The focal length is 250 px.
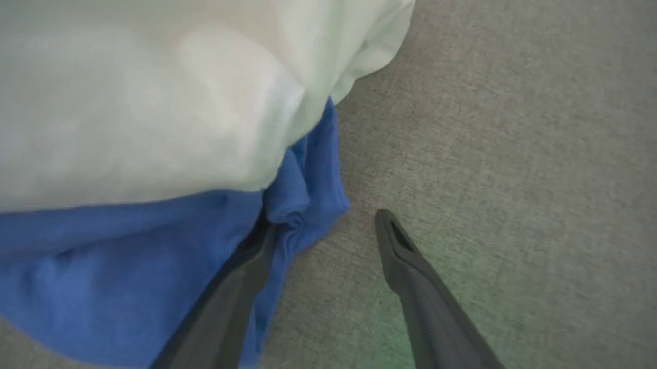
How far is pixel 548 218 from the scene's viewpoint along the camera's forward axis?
104 mm

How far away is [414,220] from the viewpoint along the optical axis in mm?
102

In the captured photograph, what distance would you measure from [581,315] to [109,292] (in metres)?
0.17

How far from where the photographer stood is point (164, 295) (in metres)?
0.08

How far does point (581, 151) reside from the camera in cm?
11.3

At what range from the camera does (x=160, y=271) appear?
0.08m

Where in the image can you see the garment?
(154, 127)

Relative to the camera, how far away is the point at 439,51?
0.417ft

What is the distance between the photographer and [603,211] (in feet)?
0.35

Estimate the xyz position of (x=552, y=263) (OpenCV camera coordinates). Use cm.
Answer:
(9.2, 3.3, 9.9)

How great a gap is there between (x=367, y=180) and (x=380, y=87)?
0.151ft

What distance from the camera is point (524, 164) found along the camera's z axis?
0.361 feet

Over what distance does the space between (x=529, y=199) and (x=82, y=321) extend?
0.551ft

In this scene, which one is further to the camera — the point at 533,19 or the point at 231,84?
the point at 533,19

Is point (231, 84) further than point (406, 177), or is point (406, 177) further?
point (406, 177)

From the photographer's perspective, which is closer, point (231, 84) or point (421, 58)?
point (231, 84)

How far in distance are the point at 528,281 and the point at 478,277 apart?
0.068 ft

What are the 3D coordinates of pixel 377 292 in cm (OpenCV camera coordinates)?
(1.9, 4.1, 9.5)
